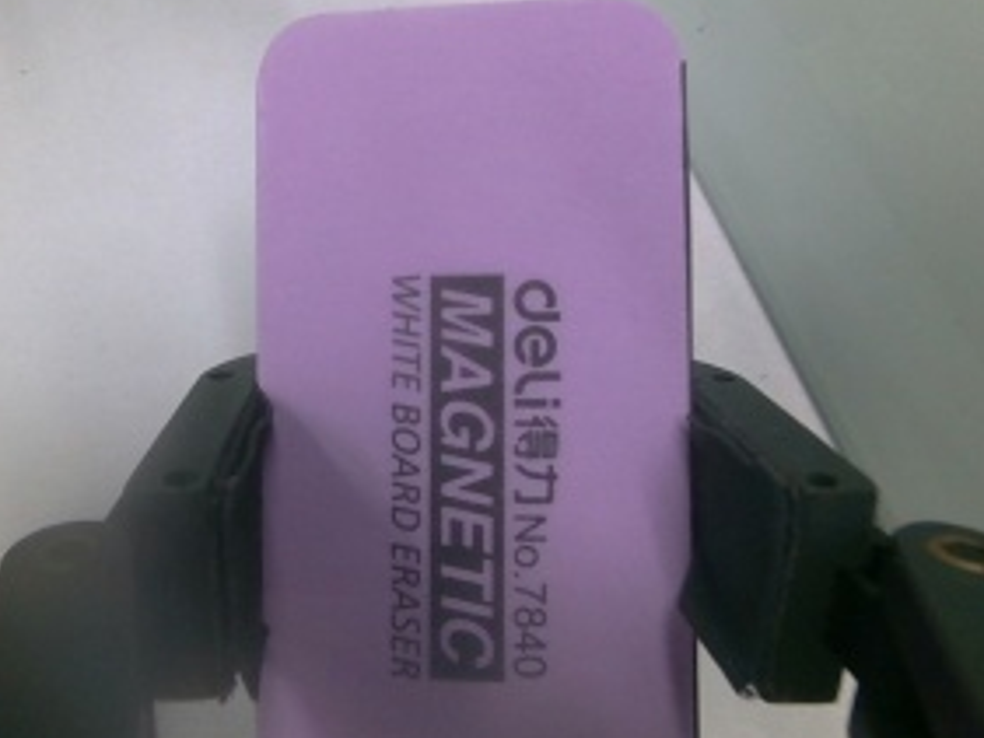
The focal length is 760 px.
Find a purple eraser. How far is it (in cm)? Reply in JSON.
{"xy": [474, 239], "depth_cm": 8.8}
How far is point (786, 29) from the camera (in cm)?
14.0
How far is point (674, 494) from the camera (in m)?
0.085
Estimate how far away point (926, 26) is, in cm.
11.7
